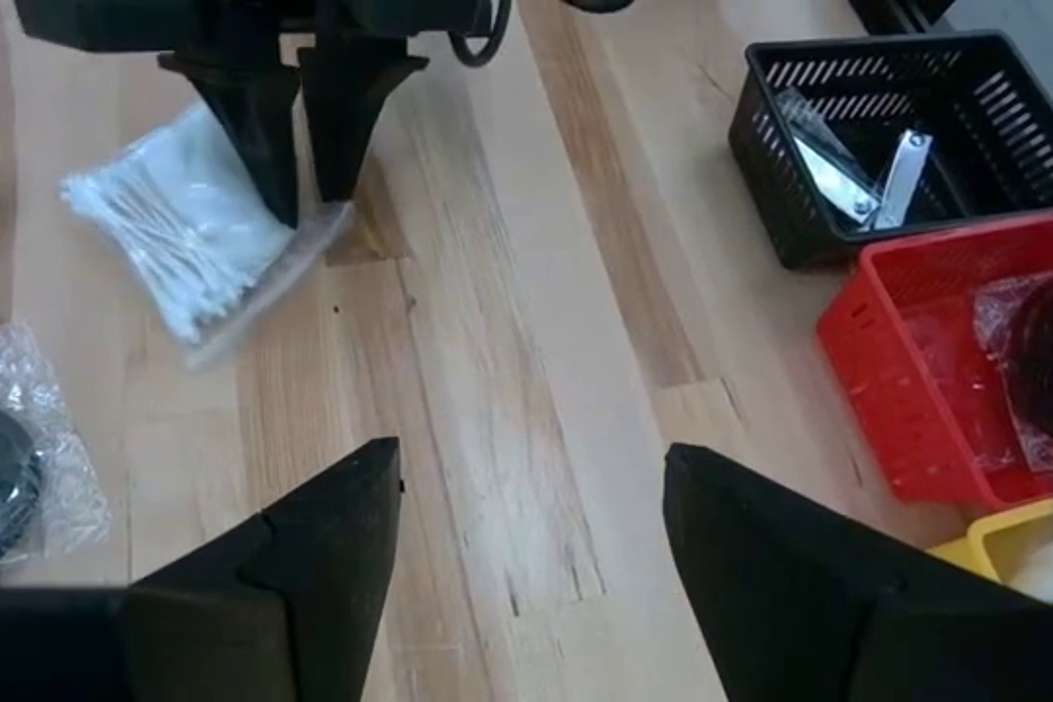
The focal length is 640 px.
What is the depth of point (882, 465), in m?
0.283
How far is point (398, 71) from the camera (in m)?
0.259
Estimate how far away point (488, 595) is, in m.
0.245
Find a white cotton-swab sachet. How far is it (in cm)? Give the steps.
Pixel: (170, 201)
Endpoints: (154, 131), (278, 297)
Apparent size = √((278 - 154)² + (297 - 131)²) = 207 px
Real size ≈ 9.1 cm
Depth = focal length × real size / apparent size = 640 × 9.1 / 207 = 28.1 cm
